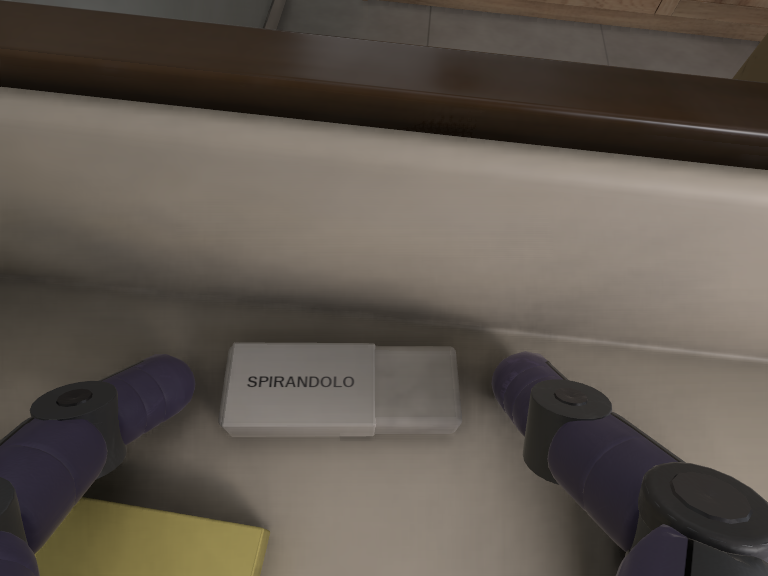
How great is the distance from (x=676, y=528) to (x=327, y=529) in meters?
0.08

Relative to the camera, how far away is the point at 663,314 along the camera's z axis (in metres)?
0.13

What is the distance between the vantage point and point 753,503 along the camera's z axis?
78mm

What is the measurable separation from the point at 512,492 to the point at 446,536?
2.1 cm

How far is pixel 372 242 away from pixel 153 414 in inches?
2.59

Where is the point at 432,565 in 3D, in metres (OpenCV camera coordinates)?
(0.012, 0.067, 0.119)

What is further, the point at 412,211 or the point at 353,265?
the point at 353,265

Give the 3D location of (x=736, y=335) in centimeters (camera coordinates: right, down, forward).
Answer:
(10.0, 1.3, 14.0)

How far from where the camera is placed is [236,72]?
0.304 feet

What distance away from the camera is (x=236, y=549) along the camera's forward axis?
4.34 inches

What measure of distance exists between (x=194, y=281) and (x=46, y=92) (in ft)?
0.20

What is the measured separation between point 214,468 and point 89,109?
0.09m

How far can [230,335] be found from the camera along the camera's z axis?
146 millimetres

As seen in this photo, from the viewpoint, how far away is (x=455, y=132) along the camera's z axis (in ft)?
0.32

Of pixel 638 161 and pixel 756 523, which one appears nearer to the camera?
pixel 756 523

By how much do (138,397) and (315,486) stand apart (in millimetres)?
49

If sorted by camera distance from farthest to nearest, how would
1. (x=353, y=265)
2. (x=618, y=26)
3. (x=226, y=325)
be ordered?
(x=618, y=26) → (x=226, y=325) → (x=353, y=265)

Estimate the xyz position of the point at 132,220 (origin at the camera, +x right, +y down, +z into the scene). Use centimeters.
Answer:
(-6.1, -1.6, 11.9)

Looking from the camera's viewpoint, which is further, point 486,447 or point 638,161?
point 486,447

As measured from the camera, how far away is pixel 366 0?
68.07 inches

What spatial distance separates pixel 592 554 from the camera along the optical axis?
0.12m

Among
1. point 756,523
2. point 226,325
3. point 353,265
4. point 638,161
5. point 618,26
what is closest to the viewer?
point 756,523

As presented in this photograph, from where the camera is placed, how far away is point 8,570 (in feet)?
0.22
